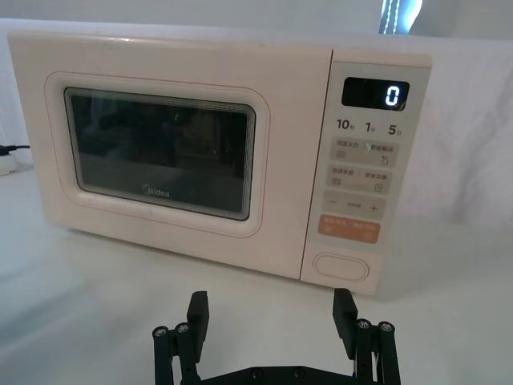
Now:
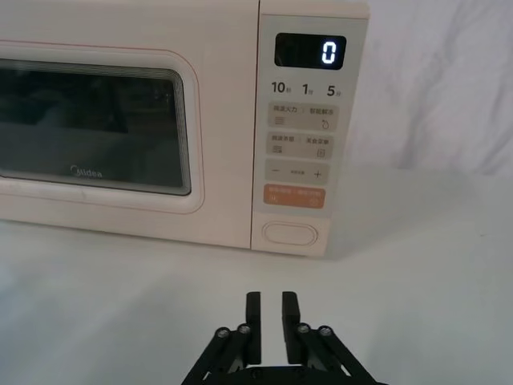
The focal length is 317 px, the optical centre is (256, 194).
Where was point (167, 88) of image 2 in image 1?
[242, 120]
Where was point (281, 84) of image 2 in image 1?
[346, 121]
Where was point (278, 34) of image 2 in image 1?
[347, 78]
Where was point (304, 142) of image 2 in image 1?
[362, 176]
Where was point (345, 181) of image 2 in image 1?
[393, 229]
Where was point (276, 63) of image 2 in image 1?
[343, 103]
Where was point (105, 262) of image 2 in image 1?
[160, 277]
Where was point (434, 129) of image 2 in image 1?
[487, 186]
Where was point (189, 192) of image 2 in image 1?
[247, 218]
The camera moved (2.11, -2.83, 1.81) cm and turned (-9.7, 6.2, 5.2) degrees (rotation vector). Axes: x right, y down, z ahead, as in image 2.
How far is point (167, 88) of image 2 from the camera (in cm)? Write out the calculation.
Match in image 1: (242, 120)
Lens distortion: small
Without the rotation = (242, 120) rotated by (9.7, -6.2, -5.2) degrees = (196, 63)
Parallax in x = 196 - 167 = 29 px
Pixels from centre = 196 - 256 = -60 px
Depth = (focal length * move right - pixels from centre * move ahead) / parallax = (317 * 2.11 - (-60) * 1.81) / 29 = (668.87 - (-108.6)) / 29 = 777.47 / 29 = 26.8 cm
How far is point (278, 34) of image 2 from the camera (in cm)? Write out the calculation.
Match in image 1: (347, 78)
Lens distortion: small
Without the rotation = (347, 78) rotated by (9.7, -6.2, -5.2) degrees = (303, 9)
Parallax in x = 303 - 278 = 25 px
Pixels from centre = 303 - 256 = 47 px
Depth = (focal length * move right - pixels from centre * move ahead) / parallax = (317 * 2.11 - 47 * 1.81) / 25 = (668.87 - 85.07) / 25 = 583.8 / 25 = 23.4 cm
